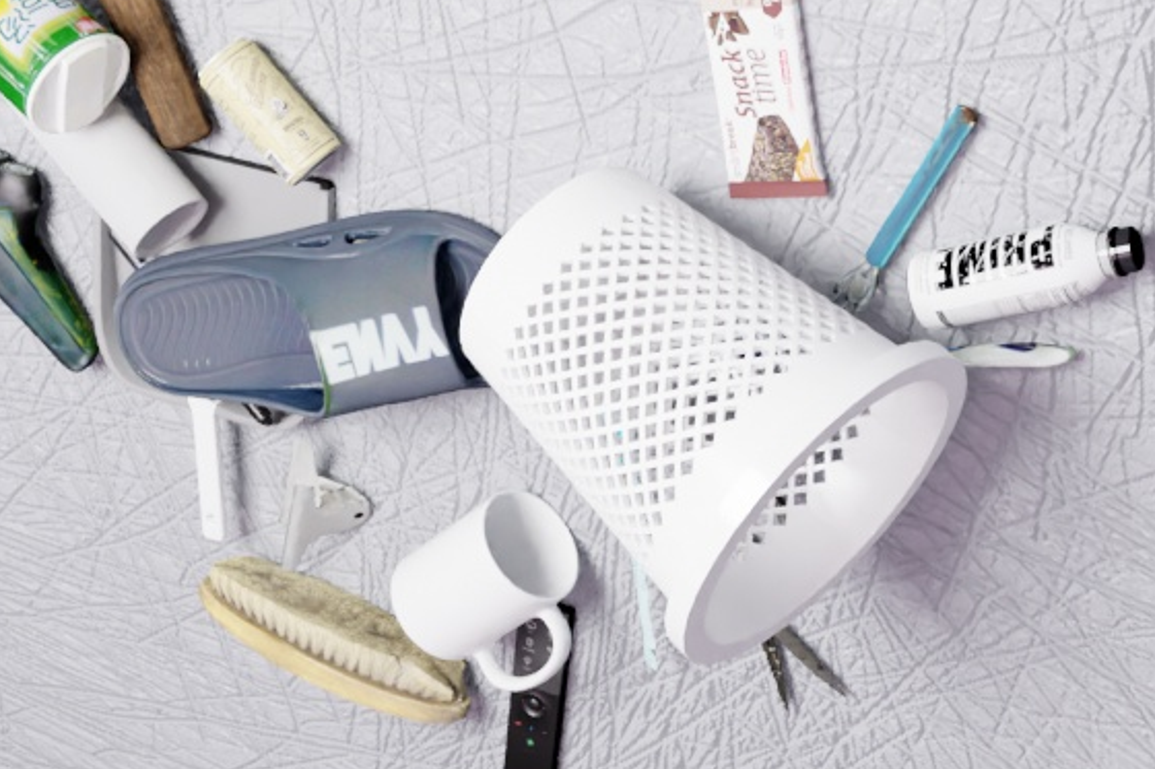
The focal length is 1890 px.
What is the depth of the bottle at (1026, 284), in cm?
94.0
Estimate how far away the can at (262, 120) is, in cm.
106.7
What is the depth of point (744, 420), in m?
1.041
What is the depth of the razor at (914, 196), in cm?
96.6
